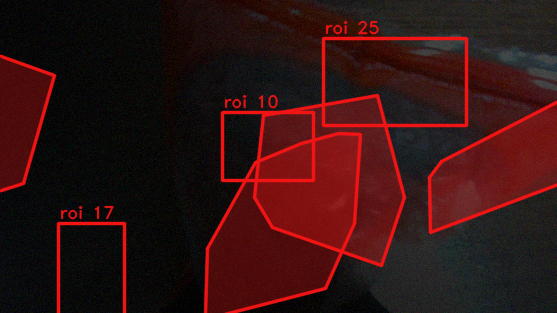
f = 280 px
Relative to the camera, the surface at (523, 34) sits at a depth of 11.6cm.
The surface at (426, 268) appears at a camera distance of 12.5cm.
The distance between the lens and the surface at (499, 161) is 11.8cm.
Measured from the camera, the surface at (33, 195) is 9.7cm away.
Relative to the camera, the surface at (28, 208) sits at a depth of 9.7cm.
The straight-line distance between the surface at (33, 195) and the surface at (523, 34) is 19.9cm.
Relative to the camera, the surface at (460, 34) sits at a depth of 11.2cm.
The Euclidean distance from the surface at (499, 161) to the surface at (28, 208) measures 18.3cm.
